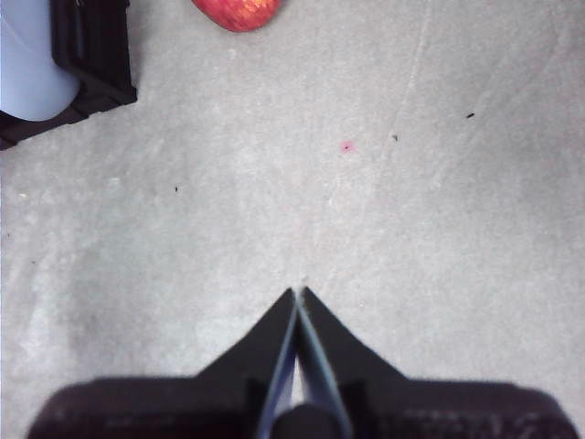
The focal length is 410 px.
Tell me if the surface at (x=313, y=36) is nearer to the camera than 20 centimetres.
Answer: nope
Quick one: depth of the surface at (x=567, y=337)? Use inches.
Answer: approx. 10.2 inches
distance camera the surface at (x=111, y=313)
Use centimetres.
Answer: approx. 38.6 centimetres
